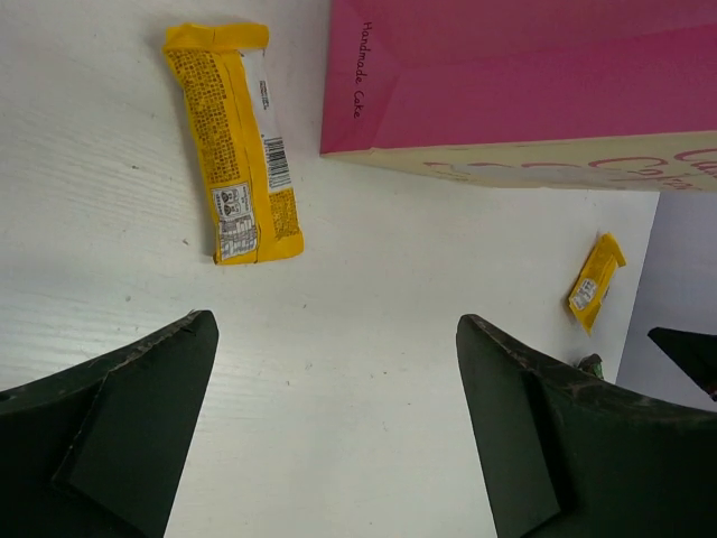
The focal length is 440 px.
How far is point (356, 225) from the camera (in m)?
0.329
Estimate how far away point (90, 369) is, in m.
0.094
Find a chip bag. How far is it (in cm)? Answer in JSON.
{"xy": [215, 62], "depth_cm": 22.8}
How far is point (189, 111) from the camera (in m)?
0.229
